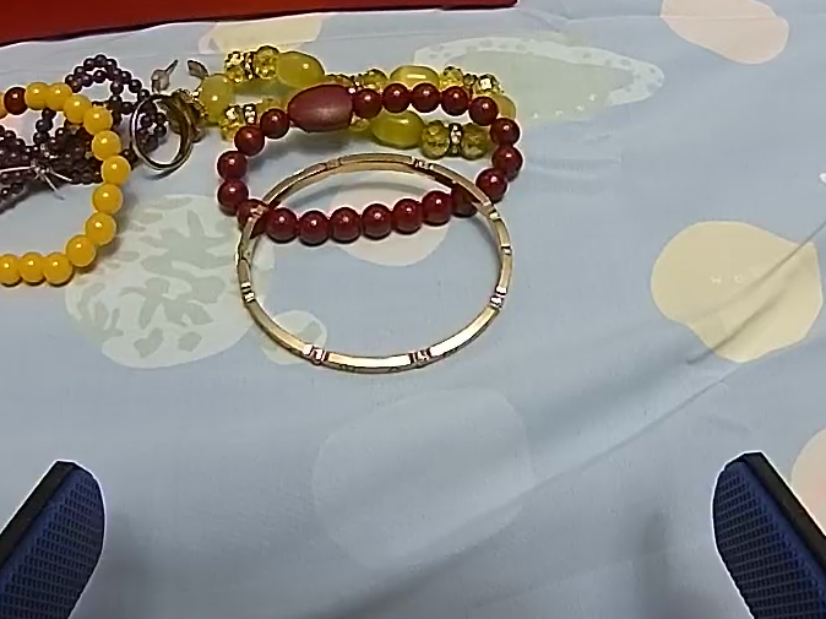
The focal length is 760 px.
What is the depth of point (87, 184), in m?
0.194
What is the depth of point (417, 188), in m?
0.192
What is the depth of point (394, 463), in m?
0.146
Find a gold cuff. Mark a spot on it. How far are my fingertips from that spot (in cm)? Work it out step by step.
Where the fingertips would meet: at (416, 469), depth ≈ 12.9 cm
Gold cuff: at (347, 162), depth ≈ 19.1 cm
Ahead = object depth − fingertip depth = 19.1 − 12.9 = 6.2 cm
Right of the fingertips ≈ -1.7 cm
Down from the fingertips ≈ -6.1 cm
Straight-line distance = √(ahead² + right² + down²) = √(6.2² + (-1.7)² + (-6.1)²) = 8.9 cm
